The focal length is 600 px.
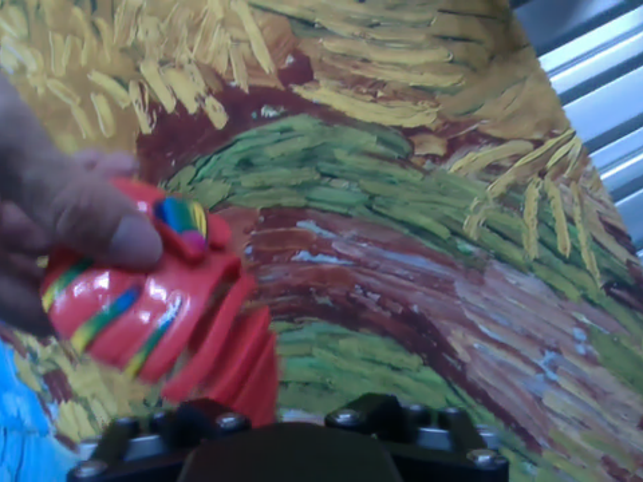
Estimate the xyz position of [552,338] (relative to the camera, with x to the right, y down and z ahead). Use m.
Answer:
(0.159, 0.067, 0.425)

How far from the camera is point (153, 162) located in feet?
1.34

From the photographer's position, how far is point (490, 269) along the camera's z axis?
424 millimetres

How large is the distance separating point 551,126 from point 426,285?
0.14m

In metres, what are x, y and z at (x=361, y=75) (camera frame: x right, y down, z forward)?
(0.027, -0.115, 0.422)

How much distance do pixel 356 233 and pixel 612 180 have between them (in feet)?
0.60

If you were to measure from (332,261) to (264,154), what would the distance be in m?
0.09

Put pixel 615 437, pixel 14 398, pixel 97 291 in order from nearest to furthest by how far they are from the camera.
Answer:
pixel 97 291 → pixel 14 398 → pixel 615 437

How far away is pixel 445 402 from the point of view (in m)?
0.42

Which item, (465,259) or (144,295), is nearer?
(144,295)

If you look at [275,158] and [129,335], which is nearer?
[129,335]

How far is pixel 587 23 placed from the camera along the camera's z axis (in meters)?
0.44

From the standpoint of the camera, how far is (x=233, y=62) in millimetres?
417

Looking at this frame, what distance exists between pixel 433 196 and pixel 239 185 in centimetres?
13.5

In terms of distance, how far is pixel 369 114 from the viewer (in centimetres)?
42.2

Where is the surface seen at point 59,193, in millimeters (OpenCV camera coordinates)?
(-76, -14, 174)

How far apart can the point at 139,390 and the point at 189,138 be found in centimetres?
17.4

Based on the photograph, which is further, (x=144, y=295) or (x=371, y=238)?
(x=371, y=238)

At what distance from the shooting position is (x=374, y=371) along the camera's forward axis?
41.7cm

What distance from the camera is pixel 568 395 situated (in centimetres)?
42.4

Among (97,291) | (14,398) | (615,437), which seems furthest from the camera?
(615,437)

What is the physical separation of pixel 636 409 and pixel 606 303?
7.5 centimetres

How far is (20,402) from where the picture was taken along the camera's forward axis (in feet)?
1.29
